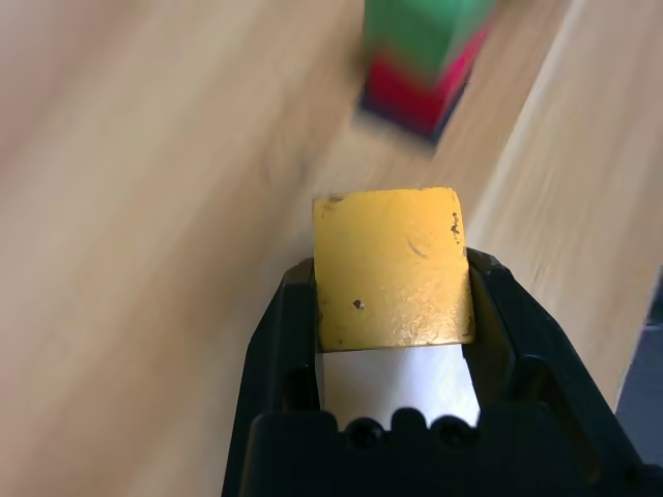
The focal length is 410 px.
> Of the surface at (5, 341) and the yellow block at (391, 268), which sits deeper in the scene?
Between the yellow block at (391, 268) and the surface at (5, 341), the one that lies farther from the camera is the surface at (5, 341).
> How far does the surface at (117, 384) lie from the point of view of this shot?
The surface at (117, 384) lies at roughly 192 millimetres from the camera.
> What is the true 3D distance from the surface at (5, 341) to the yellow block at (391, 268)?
A string stretched from the surface at (5, 341) to the yellow block at (391, 268) would measure 202 millimetres.
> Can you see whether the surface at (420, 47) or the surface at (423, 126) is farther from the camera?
Of the two, the surface at (420, 47) and the surface at (423, 126), the farther is the surface at (423, 126).
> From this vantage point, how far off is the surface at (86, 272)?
The estimated depth of the surface at (86, 272) from the camera is 207 millimetres.
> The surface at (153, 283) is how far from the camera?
In camera coordinates, the surface at (153, 283) has a depth of 205 millimetres.
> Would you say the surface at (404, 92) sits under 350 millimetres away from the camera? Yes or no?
yes
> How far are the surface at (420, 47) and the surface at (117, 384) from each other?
The estimated distance from the surface at (117, 384) to the surface at (420, 47) is 209 millimetres.
